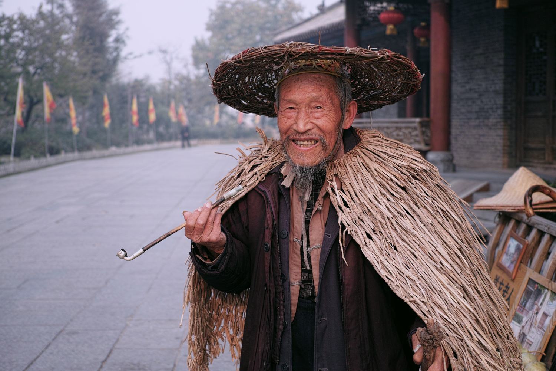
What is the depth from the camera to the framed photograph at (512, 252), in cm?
362.3
